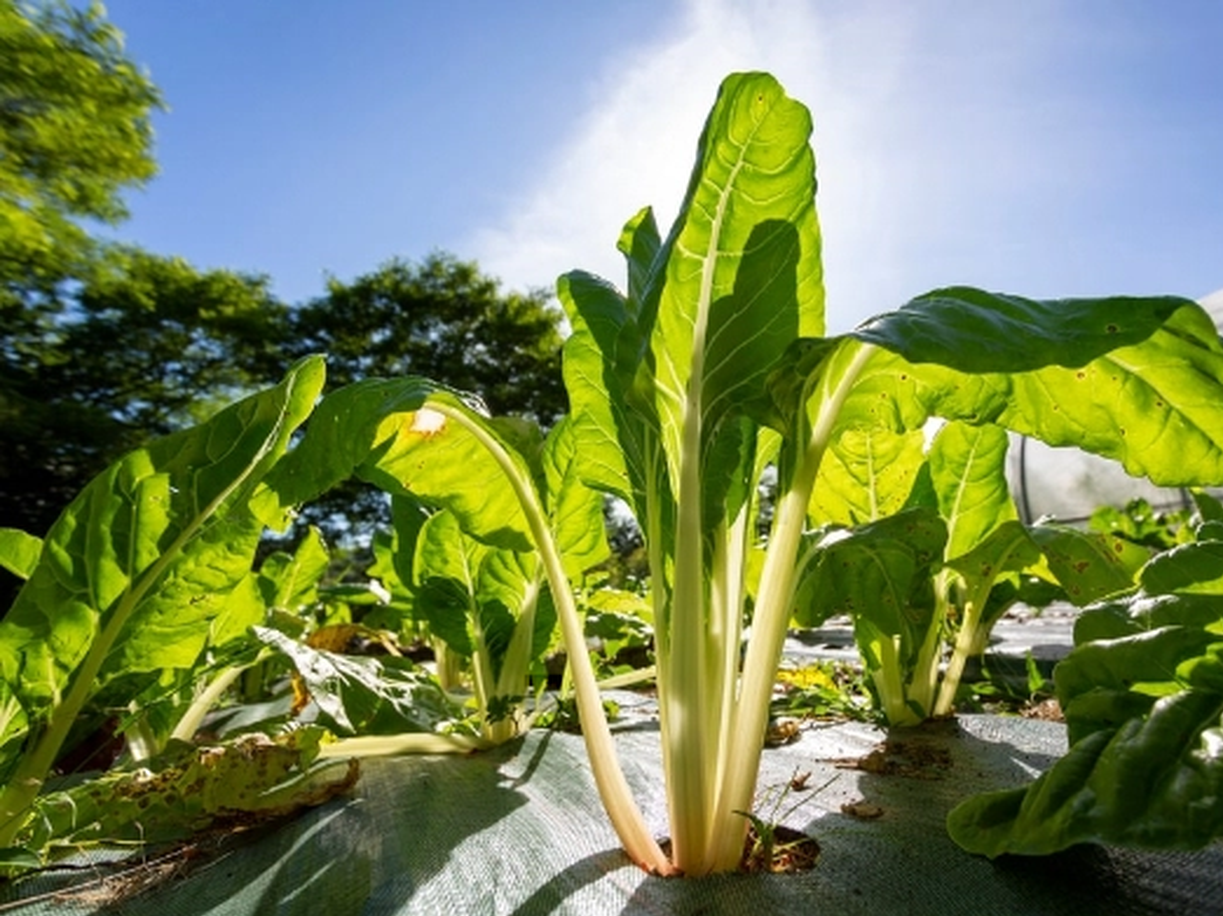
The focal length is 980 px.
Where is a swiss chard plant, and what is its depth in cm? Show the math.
Location: (774, 406)
Edge pixels: (296, 497), (1203, 315)
Size in the image = √((1203 - 296)² + (497 - 315)²) = 925 px
Actual size ≈ 50.8 cm
Distance = focal length · actual size / size in the image = 980 · 50.8 / 925 = 53.8 cm
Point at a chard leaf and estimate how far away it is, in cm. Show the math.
Location: (732, 270)
Edge pixels: (685, 504), (774, 83)
Size in the image = √((774 - 685)² + (504 - 83)²) = 430 px
Actual size ≈ 23.6 cm
Distance = focal length · actual size / size in the image = 980 · 23.6 / 430 = 53.8 cm
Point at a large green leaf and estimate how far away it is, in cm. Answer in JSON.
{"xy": [1088, 378], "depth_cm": 53.4}
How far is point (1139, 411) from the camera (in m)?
0.529
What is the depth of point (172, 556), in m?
0.607
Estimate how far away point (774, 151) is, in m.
0.520
